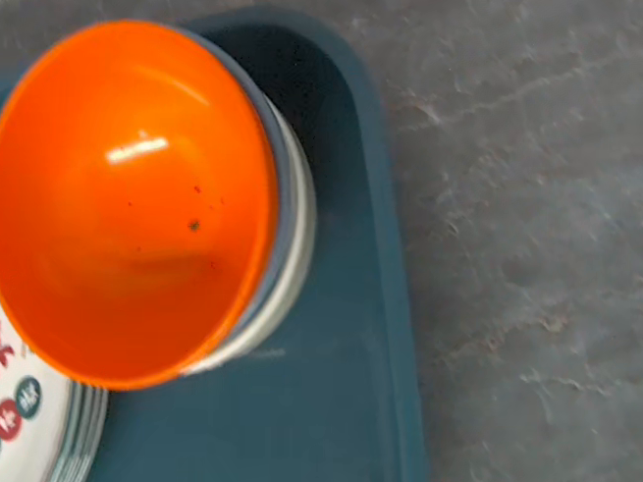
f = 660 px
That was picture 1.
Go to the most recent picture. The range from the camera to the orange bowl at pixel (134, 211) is 9.7 in.
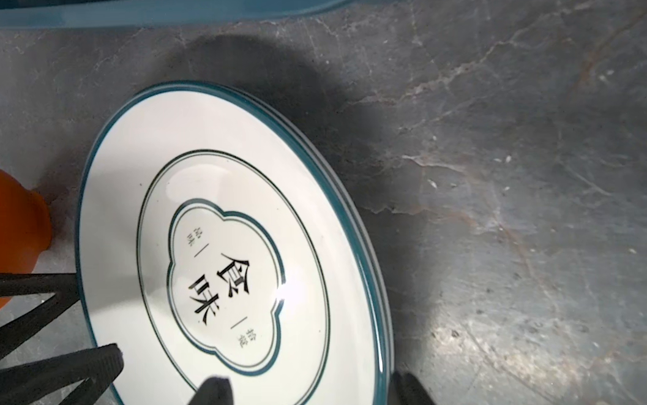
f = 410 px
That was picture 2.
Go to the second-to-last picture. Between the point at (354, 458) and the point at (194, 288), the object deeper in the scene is the point at (354, 458).
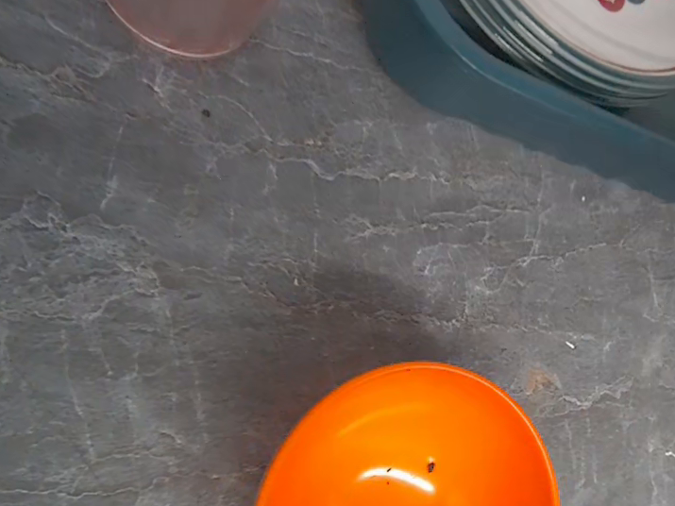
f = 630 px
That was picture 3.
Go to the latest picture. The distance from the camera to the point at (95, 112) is 10.2 in.
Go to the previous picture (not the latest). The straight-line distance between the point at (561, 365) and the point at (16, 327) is 11.0 in.
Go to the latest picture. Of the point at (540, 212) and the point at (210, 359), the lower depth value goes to the point at (210, 359).
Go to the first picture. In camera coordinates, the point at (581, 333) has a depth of 10.6 in.
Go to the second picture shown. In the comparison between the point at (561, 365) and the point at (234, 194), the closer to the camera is the point at (561, 365).
